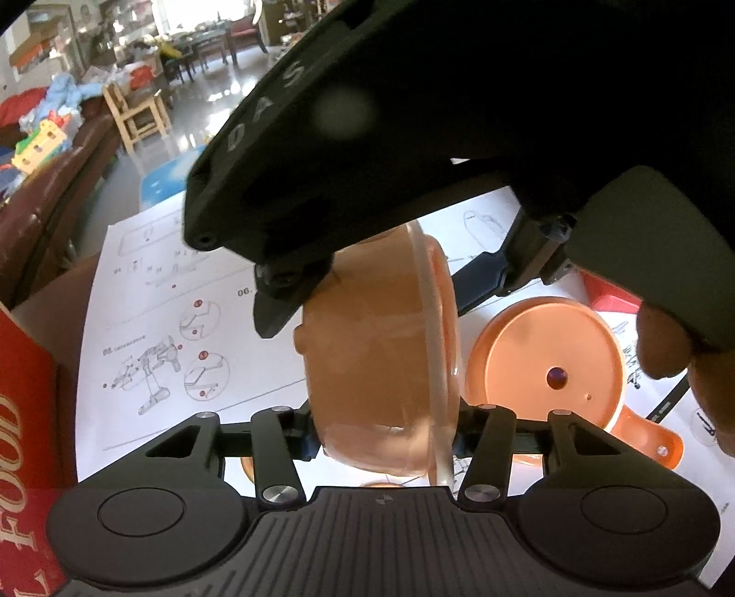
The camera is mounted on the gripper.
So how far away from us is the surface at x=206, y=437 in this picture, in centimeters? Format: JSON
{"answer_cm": 7.7}
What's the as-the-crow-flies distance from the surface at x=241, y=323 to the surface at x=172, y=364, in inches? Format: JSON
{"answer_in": 2.3}
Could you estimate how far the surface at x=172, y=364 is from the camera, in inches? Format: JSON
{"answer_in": 7.9}
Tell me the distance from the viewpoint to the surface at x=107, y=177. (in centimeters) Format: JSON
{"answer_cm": 153.1}
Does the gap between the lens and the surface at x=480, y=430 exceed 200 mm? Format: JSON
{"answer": false}
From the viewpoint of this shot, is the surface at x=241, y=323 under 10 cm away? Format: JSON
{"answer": false}
